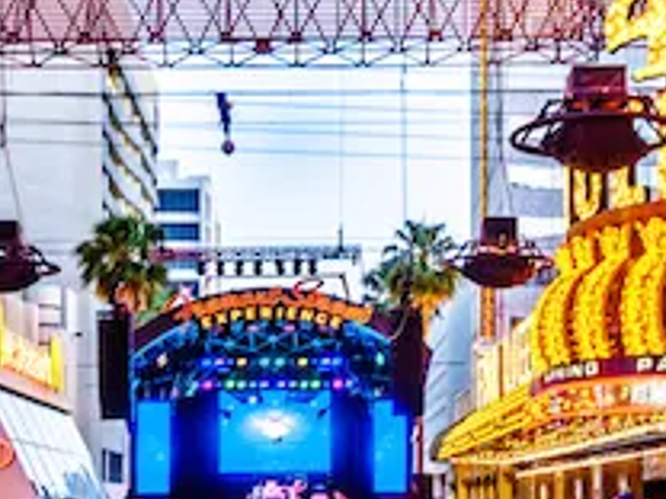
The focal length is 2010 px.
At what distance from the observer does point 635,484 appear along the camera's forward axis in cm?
4694

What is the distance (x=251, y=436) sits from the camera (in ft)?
236

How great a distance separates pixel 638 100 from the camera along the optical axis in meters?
25.3

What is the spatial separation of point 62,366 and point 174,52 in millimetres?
37202

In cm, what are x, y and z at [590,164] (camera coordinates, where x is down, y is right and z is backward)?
(-106, 323, -2513)

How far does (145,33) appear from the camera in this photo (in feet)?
127

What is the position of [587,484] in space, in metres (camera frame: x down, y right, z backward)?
(6.54, 7.08, -55.57)

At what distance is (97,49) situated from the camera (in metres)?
35.6

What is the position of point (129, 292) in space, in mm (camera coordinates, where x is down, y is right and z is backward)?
(1649, -7724, -76285)

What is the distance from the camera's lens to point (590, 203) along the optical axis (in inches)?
1644

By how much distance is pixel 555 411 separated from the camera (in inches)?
1549

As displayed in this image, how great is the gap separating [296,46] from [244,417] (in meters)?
37.8

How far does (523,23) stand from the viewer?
115 ft

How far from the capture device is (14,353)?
6128 centimetres
